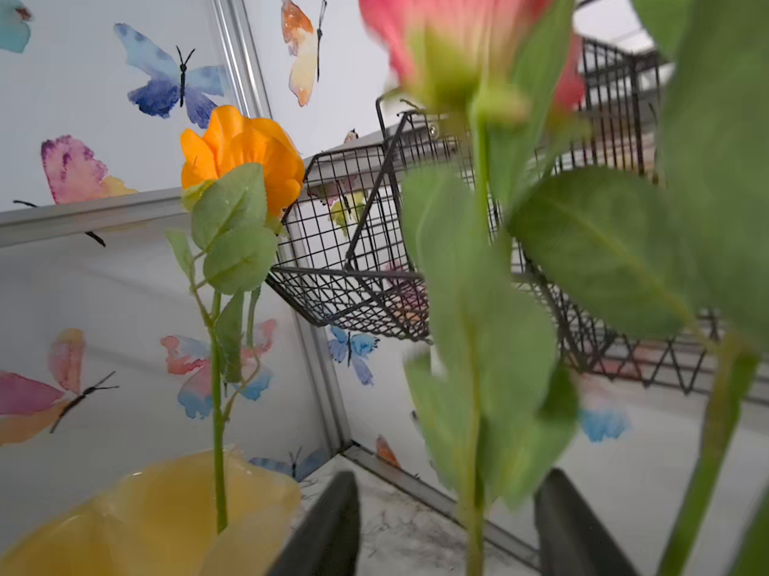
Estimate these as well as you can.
What is the Euclidean distance from the gripper fingertips to the orange tulip located at (240, 139)? Round it.
Answer:
24 cm
What is the up/down distance the TCP must travel in the tool frame to align with the yellow vase located at (104, 568)? Round it.
Answer:
13 cm down
Quick one: lateral offset from the jaws to the yellow vase located at (104, 568)? Round it.
Answer:
17 cm to the left
How far must I push the gripper forward so the fingertips line up with the yellow vase located at (104, 568)? Round it.
Answer:
6 cm
